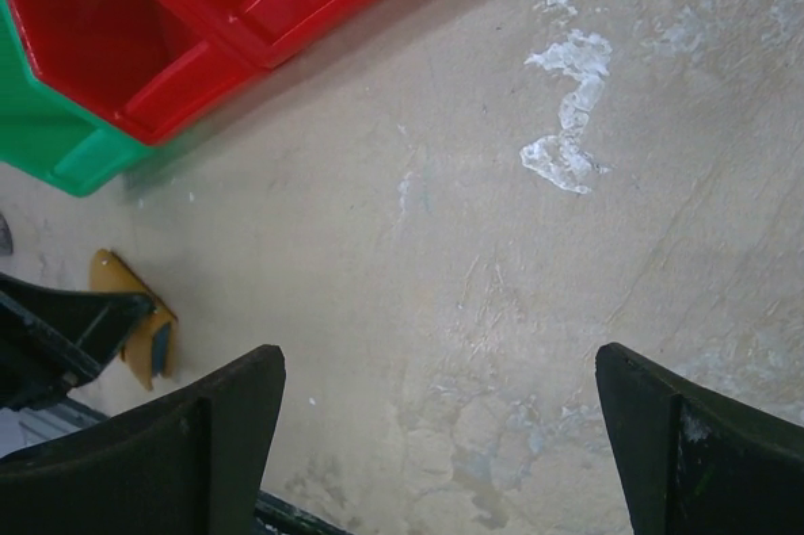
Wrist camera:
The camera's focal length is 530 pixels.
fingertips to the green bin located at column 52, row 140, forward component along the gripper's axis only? Around 227 mm
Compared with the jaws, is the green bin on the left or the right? Left
